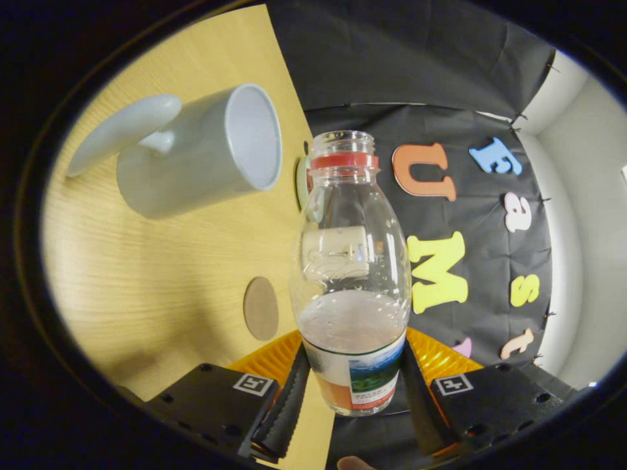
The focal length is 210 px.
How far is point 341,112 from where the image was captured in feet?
2.97

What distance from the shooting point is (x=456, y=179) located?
81.0cm

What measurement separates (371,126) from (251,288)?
37.81 inches

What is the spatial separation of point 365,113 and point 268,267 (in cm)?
99.6

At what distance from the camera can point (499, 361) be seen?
2.036 ft

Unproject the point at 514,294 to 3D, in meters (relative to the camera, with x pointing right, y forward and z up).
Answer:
(1.021, 0.693, -0.350)

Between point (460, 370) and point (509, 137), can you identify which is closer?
point (460, 370)

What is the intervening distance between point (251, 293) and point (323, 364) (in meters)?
0.20

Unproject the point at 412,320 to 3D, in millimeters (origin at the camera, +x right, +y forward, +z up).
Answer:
(384, 728, -399)

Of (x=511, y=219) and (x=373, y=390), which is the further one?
(x=511, y=219)

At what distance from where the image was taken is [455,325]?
0.71m

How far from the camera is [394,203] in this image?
31.75 inches

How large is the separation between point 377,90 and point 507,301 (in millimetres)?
1391

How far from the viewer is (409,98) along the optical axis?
80.5 centimetres

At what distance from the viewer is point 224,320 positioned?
20.6 cm

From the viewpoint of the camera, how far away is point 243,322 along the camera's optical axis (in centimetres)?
23.6

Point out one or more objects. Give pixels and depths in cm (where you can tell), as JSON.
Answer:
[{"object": "clear plastic bottle", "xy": [351, 274]}, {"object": "white cup", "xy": [204, 153]}, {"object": "round brown coaster", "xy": [261, 308], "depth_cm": 28.5}, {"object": "wooden table", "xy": [145, 274]}]

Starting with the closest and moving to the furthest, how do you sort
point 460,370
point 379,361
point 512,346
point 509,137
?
point 460,370 < point 379,361 < point 512,346 < point 509,137
